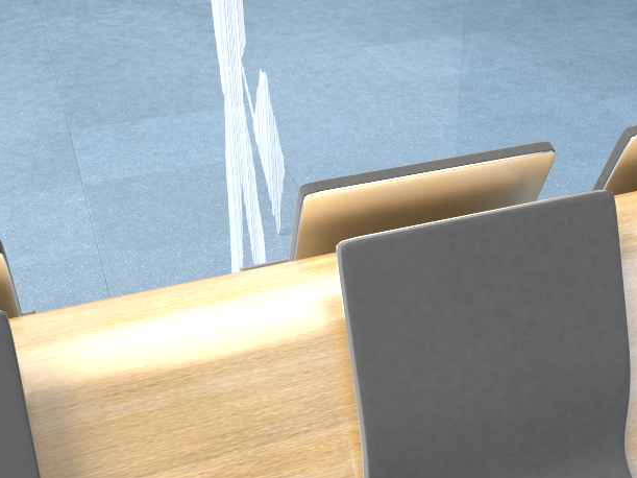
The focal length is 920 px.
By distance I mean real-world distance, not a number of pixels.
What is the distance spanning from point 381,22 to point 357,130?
4.50 feet

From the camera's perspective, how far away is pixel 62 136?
150 inches

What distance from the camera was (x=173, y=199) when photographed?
335 cm

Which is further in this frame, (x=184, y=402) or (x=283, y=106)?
(x=283, y=106)

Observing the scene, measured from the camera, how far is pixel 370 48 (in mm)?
4621

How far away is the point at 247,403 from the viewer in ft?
4.81

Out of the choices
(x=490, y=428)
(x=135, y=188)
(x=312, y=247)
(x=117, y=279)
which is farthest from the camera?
(x=135, y=188)

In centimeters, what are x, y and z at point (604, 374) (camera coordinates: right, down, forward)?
(49, 23, 157)

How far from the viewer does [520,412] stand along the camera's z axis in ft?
5.04

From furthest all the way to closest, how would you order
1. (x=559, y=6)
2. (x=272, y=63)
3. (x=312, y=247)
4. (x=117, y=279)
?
1. (x=559, y=6)
2. (x=272, y=63)
3. (x=117, y=279)
4. (x=312, y=247)

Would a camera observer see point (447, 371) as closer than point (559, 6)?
Yes

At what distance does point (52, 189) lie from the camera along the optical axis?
343cm

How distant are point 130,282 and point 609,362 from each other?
173 cm

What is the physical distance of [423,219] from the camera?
1.72 meters

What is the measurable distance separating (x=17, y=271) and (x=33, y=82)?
1.59 m

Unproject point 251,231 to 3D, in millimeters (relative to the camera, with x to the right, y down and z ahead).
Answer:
(-195, -24, 2739)

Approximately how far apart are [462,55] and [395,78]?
0.46 metres

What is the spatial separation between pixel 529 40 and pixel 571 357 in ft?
11.3

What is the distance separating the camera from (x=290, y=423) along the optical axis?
149 cm

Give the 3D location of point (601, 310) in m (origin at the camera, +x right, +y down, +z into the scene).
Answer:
(0.48, 0.12, 1.55)

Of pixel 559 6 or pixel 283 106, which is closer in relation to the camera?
pixel 283 106

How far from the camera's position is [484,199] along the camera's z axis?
1.73 metres

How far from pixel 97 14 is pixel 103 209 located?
86.4 inches
